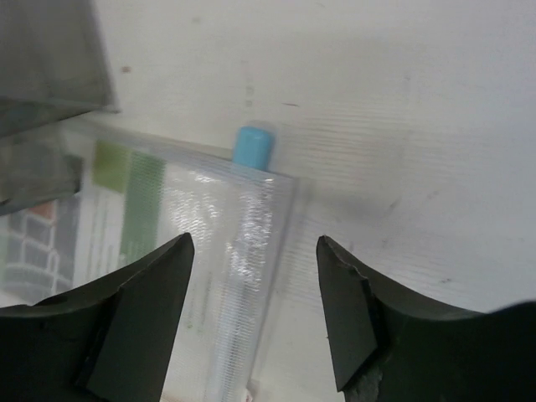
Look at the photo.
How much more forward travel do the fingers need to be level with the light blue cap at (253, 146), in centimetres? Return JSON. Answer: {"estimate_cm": 8.9}
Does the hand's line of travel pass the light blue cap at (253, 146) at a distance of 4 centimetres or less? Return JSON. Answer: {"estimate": true}
